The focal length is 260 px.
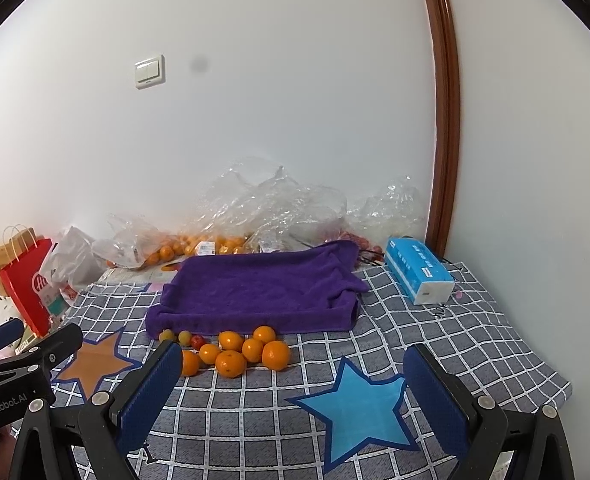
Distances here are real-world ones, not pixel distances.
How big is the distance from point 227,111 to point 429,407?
27.07 inches

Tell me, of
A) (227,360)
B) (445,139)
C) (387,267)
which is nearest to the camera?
(227,360)

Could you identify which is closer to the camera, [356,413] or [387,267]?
[356,413]

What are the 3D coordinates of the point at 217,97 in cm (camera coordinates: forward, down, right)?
(58.0, -36.6, -19.3)

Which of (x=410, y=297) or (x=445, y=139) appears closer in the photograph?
(x=410, y=297)

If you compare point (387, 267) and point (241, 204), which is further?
point (241, 204)

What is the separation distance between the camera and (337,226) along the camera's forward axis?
583 mm

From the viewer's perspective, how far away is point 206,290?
1.664 ft

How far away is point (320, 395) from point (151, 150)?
695mm

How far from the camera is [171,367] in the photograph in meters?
0.091

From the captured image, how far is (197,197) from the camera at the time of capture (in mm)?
681

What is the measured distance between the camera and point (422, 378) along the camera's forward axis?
84 millimetres

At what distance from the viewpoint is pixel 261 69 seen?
55.8cm

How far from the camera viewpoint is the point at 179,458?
202 mm

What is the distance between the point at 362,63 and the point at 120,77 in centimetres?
65.5

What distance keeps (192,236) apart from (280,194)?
0.842 feet

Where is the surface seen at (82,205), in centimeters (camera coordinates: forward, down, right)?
(64.9, -13.5, -69.0)

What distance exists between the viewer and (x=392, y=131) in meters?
0.637

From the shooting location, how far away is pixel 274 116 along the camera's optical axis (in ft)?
2.004

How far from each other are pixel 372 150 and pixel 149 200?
0.631m

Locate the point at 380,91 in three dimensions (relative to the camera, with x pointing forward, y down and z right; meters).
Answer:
(0.592, -0.396, 0.223)

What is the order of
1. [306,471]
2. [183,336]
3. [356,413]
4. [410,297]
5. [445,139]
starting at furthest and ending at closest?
[445,139] → [410,297] → [183,336] → [356,413] → [306,471]

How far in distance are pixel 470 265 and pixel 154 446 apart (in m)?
0.759
